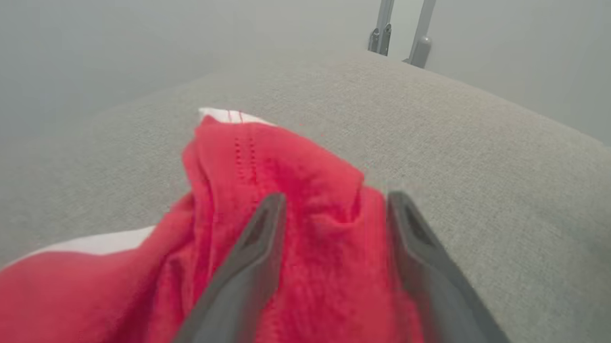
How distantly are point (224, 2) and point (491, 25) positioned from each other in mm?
556

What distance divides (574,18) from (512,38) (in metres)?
0.114

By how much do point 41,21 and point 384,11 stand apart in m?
0.797

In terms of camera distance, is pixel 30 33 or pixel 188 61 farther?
pixel 188 61

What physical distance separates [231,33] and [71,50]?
27.5cm

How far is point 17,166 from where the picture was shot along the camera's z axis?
0.803ft

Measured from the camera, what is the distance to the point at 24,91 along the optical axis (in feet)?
1.637

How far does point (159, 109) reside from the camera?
12.64 inches

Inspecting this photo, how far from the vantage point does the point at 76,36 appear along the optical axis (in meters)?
0.508

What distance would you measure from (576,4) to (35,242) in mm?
841

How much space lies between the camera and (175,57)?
0.629 m

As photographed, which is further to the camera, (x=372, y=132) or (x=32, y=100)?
(x=32, y=100)

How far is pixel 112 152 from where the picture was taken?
26.1 centimetres

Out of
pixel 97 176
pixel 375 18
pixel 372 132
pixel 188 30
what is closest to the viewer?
pixel 97 176

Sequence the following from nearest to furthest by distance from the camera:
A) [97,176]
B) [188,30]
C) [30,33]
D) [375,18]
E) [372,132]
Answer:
[97,176]
[372,132]
[30,33]
[188,30]
[375,18]

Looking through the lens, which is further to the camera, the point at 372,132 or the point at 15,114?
the point at 15,114

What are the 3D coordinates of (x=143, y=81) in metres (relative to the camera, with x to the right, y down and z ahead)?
(-0.280, -0.157, 0.612)

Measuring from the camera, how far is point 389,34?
3.225 feet

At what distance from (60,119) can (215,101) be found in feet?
1.182

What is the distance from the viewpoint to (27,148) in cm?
26.4

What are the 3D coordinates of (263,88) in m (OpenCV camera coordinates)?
(-0.044, -0.091, 0.373)

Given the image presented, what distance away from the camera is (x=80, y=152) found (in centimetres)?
26.0

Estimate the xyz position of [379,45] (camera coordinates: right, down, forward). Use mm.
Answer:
(225, -381, 993)
